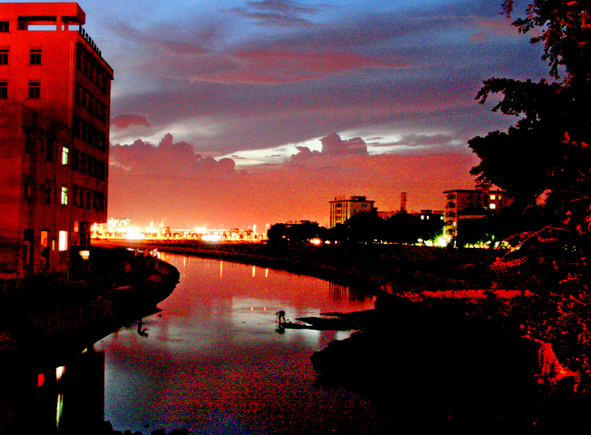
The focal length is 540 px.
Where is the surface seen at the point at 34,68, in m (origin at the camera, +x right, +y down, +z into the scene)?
(-24.11, -13.77, 50.14)

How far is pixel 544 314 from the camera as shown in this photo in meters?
9.85

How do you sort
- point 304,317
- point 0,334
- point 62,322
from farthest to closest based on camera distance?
point 304,317 → point 62,322 → point 0,334

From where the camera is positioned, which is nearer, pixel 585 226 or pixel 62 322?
pixel 585 226

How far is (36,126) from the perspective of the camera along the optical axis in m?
38.5

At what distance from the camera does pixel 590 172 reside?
9.23 meters

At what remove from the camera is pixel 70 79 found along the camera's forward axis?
5022cm

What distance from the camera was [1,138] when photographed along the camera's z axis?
3563cm

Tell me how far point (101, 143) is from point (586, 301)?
188 feet

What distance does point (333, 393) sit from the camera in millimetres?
23336

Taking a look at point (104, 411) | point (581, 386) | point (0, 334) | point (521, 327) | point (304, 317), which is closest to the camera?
point (581, 386)

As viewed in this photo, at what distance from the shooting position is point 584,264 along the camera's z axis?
9934mm

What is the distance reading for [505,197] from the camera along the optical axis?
1312 cm

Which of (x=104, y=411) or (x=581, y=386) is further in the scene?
(x=104, y=411)

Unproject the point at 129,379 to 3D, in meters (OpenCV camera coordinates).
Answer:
(-7.81, 7.62, 25.71)

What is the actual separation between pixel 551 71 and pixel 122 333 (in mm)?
31385

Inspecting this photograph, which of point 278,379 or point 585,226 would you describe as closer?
point 585,226

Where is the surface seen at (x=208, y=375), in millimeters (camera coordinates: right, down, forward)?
(-4387, 7971, 27419)

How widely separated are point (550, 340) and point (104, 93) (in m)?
58.7

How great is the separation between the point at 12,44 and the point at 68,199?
17007 millimetres

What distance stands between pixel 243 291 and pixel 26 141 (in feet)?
129

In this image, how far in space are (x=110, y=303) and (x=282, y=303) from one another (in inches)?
914

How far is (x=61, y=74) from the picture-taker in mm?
50026
